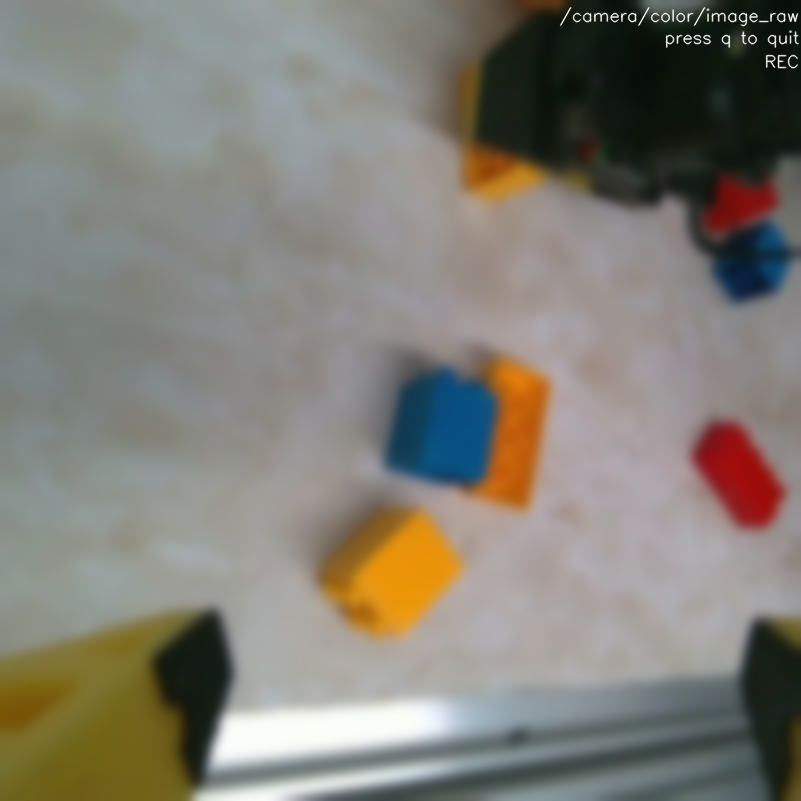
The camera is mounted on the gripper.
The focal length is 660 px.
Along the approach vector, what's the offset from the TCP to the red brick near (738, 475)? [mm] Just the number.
267
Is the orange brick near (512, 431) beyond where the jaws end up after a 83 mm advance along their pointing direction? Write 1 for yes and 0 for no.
1
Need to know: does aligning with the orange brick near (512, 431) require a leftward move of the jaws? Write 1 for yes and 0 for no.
0
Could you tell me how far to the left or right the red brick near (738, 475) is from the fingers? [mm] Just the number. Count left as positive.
-151
